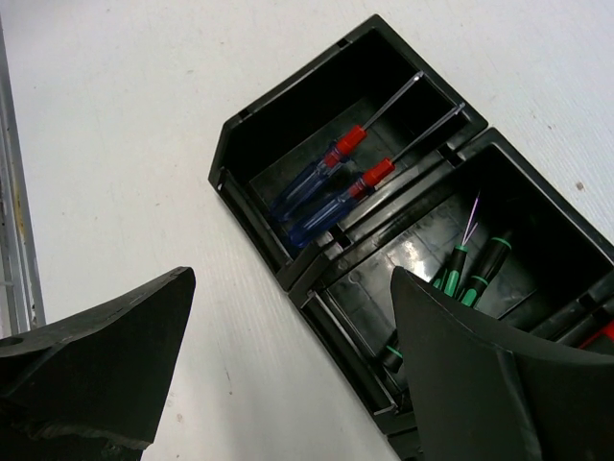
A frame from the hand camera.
The picture puts the spot at <445, 376> at a depth of 0.093 meters.
The z-distance from the camera to the spot at <72, 235> is 0.366 meters.
In this image, the depth of the black tray @ <225, 158> is roughly 0.296 meters.
